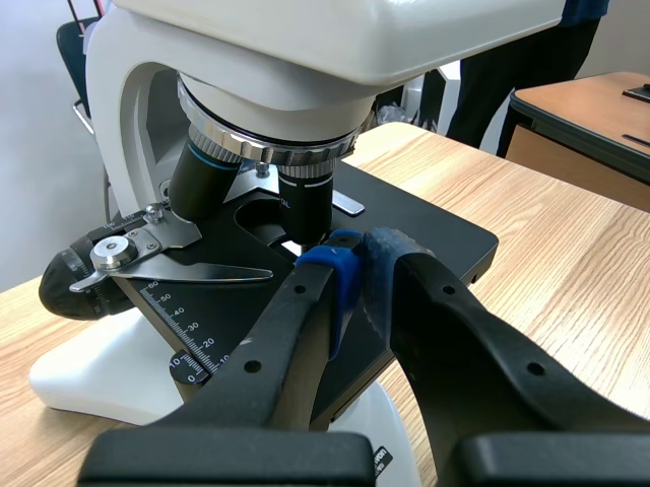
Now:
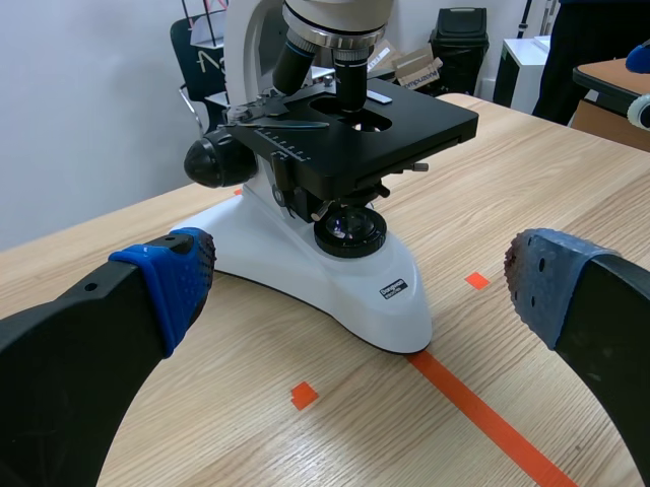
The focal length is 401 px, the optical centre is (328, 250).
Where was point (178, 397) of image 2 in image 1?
out of view
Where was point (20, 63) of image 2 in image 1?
out of view
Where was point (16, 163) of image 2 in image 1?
out of view
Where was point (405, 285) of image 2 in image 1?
[390, 457]
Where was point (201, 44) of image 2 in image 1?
hidden
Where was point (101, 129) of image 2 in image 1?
out of view
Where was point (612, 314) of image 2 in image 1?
on the gripper
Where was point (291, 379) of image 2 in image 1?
out of view
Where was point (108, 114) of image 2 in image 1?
out of view
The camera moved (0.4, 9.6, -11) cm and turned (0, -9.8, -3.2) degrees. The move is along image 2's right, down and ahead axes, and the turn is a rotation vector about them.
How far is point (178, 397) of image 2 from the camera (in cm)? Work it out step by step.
Same point in image 1: out of view, so can't triangulate
Depth by eye ≈ 32.9 cm
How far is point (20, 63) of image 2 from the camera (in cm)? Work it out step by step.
Same point in image 1: out of view, so can't triangulate
Depth by eye ≈ 110.4 cm
